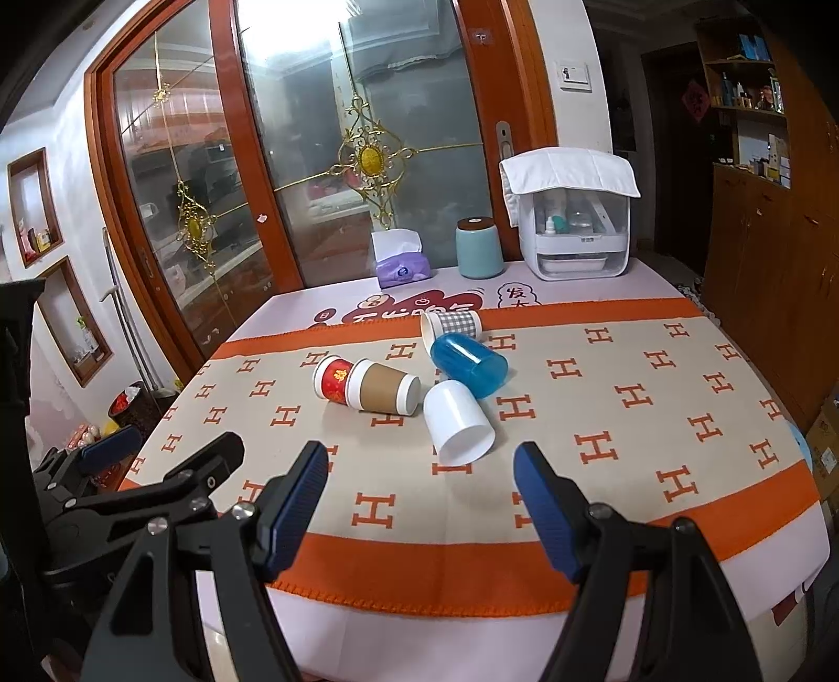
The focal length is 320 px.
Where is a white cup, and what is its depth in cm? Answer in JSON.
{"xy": [461, 432], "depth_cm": 32.0}
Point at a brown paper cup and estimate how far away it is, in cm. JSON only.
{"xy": [383, 389], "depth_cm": 40.8}
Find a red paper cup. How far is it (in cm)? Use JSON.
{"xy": [330, 375], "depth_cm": 43.6}
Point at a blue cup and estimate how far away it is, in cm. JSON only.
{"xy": [461, 358], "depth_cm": 42.1}
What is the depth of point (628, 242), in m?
0.588
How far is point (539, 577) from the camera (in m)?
0.229
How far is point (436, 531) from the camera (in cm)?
29.0
